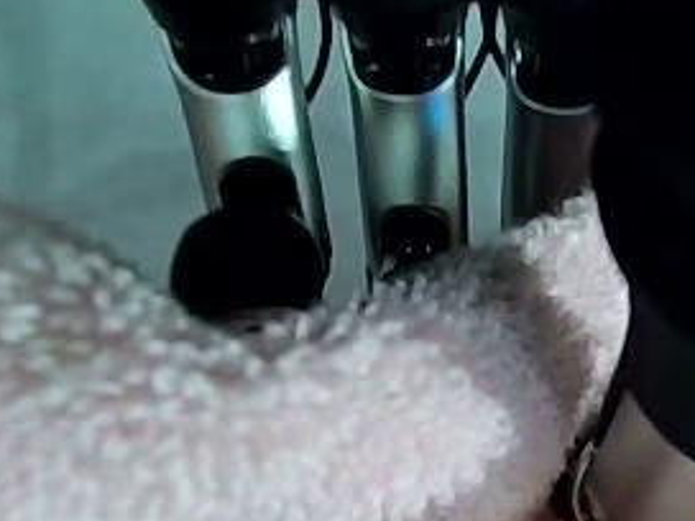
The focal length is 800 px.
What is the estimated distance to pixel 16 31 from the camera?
0.711ft

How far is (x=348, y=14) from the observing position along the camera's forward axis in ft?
0.439

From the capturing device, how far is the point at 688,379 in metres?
0.075

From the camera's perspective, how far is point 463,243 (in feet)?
0.495
